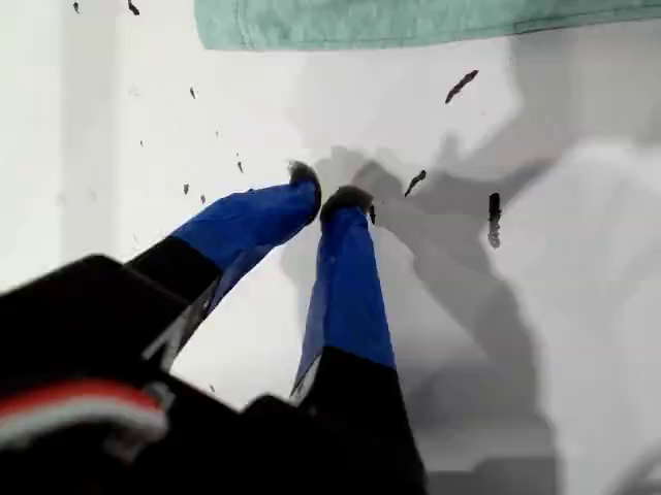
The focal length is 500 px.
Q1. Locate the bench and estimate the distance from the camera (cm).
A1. (578, 258), 13.6 cm

